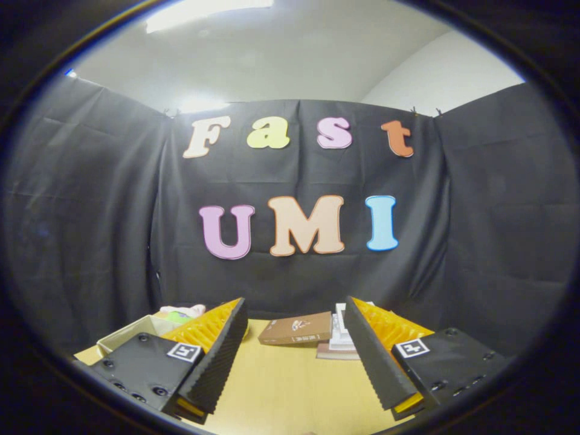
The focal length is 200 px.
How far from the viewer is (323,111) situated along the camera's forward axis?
101.6 centimetres

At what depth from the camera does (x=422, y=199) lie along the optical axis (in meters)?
0.850

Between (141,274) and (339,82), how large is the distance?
7.106 ft

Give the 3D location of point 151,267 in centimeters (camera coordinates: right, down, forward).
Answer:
(-82.7, 32.9, 93.0)

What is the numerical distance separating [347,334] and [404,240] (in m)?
0.612

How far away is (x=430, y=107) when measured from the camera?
0.780 meters

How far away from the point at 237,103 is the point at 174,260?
48.00 inches

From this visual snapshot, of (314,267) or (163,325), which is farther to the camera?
(314,267)

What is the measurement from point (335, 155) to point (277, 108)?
52.7cm

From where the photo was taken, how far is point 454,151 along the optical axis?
73.5 cm

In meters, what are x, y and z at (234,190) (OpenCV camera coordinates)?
(-0.299, -0.166, 1.024)

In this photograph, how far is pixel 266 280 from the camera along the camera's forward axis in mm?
951

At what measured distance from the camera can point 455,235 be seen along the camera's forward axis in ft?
2.530

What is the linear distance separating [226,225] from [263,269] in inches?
12.88

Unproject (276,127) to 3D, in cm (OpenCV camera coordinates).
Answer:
(-8.4, -59.9, 104.4)

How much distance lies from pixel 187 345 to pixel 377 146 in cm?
113.9

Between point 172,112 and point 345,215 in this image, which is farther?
point 172,112

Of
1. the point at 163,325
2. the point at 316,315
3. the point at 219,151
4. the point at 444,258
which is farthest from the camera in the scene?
the point at 219,151

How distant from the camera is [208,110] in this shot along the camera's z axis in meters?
1.124

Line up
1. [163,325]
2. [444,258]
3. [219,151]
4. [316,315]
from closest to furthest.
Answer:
[163,325]
[316,315]
[444,258]
[219,151]

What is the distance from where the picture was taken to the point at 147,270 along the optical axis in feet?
2.913

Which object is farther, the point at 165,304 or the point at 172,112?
the point at 172,112

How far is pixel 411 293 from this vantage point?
848mm
